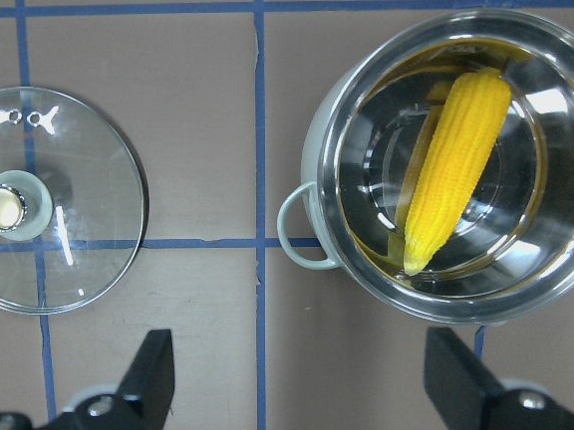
Where should a robot be, right or left of the pot at column 506, row 261, to push it away from the side edge of the picture it's nearest? Answer: right
Would a small pan to the right move the pot at column 506, row 261 closer to the edge of the picture? Answer: no
Suppose another picture is butted against this photo's right edge. Is the yellow tapered corn cob at column 477, row 104 nearer that shared border than the opposite edge? Answer: yes
